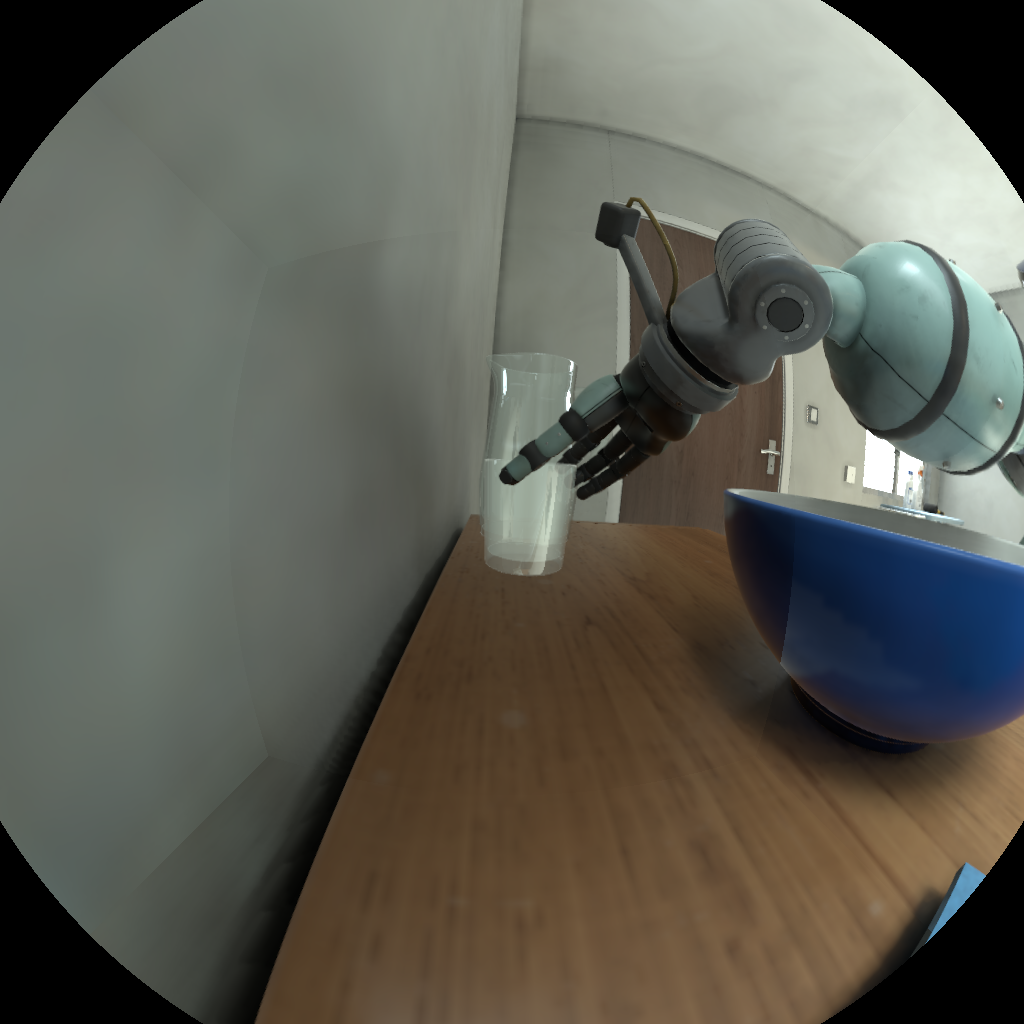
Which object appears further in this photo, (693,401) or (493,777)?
(693,401)

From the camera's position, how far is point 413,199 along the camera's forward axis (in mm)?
136

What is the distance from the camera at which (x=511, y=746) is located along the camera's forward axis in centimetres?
10.7

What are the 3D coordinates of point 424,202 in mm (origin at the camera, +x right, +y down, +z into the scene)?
(-52, -184, 154)

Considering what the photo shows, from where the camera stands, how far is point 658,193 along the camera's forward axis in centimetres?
106.6

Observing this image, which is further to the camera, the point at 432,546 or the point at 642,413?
the point at 432,546

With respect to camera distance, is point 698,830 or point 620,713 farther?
point 620,713

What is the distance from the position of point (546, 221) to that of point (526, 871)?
1619mm

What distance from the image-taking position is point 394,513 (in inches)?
7.52

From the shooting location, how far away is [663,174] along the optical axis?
1043 millimetres

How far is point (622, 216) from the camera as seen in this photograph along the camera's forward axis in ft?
0.457

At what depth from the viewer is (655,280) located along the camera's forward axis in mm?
1160

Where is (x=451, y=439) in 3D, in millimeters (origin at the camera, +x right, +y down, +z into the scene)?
(-67, -81, 393)

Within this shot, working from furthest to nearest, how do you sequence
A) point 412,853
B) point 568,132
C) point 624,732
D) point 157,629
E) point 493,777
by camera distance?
point 568,132 → point 624,732 → point 493,777 → point 412,853 → point 157,629

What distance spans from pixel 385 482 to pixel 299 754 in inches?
5.04

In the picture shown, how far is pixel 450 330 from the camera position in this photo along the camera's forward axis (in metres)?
0.312

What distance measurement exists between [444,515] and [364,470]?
0.240 meters

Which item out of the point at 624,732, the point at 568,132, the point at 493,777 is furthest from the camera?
the point at 568,132

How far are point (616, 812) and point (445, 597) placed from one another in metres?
0.179

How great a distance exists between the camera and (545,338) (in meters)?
1.181

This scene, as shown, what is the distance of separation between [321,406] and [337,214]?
0.211 feet

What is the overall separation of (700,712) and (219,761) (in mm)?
164

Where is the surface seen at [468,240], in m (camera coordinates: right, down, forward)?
(-0.051, -0.319, 0.338)
